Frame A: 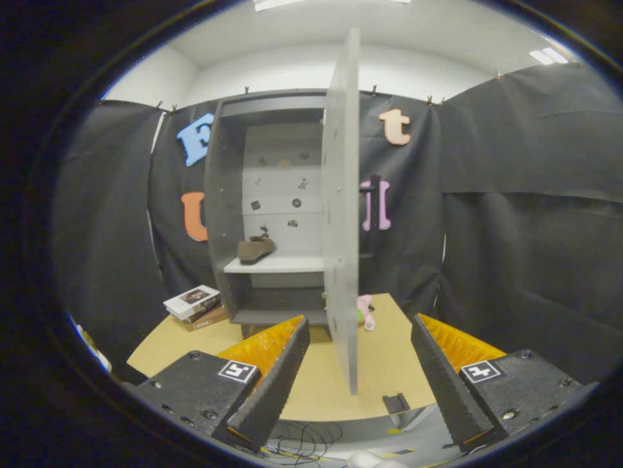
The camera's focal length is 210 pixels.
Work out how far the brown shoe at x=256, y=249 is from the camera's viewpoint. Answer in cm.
around 66.4cm
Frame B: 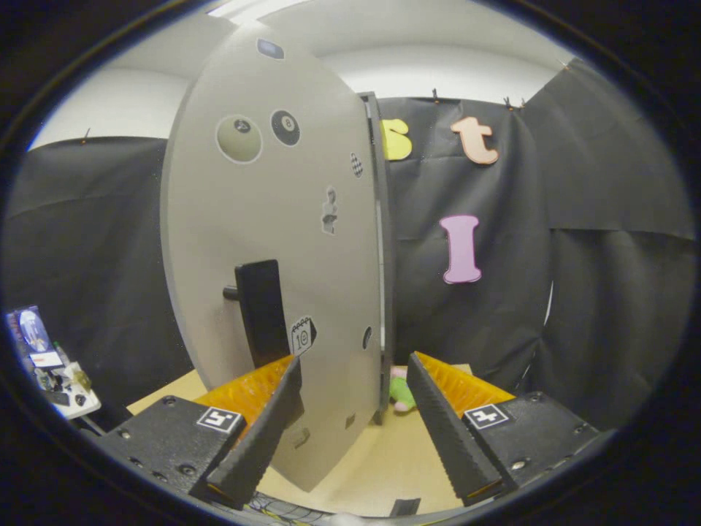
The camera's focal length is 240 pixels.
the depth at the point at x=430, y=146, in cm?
around 78.4cm
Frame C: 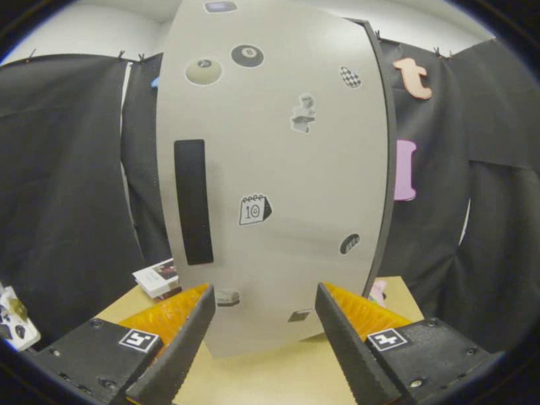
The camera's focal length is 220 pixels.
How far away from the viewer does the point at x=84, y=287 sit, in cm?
around 68.5cm
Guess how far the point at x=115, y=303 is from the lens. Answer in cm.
around 55.9cm
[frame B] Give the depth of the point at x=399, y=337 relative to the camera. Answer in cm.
around 93.4cm
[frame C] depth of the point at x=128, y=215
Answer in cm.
around 94.2cm
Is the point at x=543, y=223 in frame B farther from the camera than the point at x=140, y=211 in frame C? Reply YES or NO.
NO
